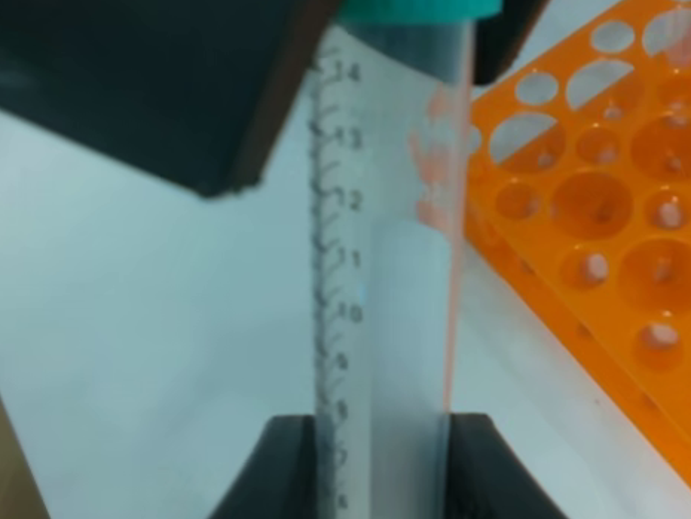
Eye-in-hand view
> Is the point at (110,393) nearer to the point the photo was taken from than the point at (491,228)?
no
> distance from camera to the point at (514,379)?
0.357 m, roughly.
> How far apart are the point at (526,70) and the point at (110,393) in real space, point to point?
approx 0.224 m
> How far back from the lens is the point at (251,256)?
0.412 m, roughly.
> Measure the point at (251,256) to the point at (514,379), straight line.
0.132 m or so.
